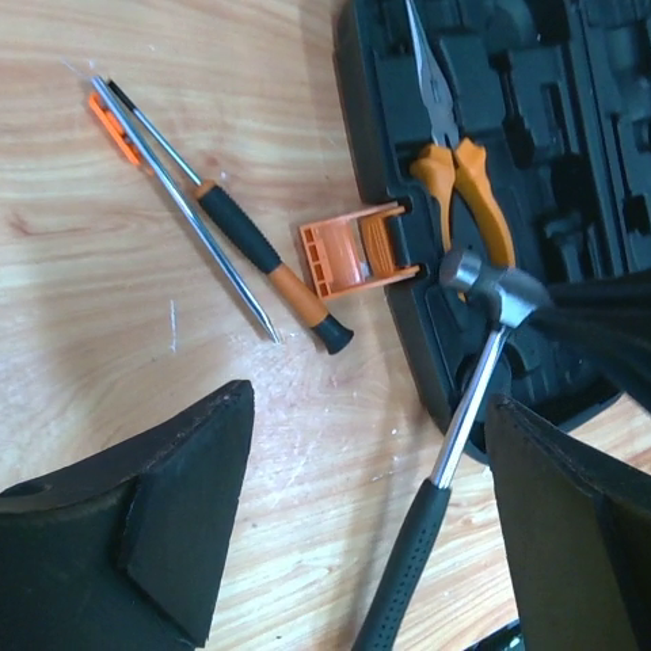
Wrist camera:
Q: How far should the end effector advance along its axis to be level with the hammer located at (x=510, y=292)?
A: 85mm or so.
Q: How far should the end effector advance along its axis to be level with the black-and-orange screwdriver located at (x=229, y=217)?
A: 93mm or so.
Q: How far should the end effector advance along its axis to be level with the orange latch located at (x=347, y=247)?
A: 109mm or so.
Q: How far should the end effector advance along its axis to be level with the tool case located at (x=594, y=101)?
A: 215mm or so.
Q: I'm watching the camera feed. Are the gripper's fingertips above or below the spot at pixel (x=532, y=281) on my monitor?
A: The gripper's fingertips appear below the spot at pixel (x=532, y=281) in the picture.
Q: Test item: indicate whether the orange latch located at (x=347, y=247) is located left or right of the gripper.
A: For the orange latch located at (x=347, y=247), it's left.
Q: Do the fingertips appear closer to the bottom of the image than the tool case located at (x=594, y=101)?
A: Yes.
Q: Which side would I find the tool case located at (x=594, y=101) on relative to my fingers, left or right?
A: Looks like right.
